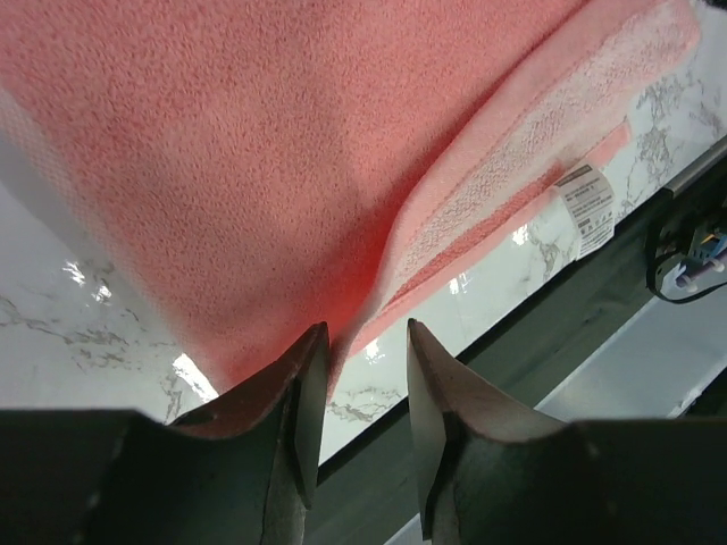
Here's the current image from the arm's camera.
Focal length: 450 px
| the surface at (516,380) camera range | 12in |
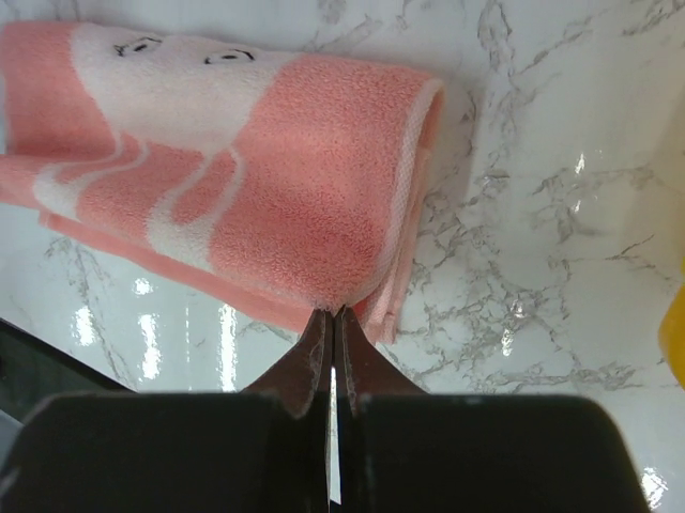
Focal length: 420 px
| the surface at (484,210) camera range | 7in |
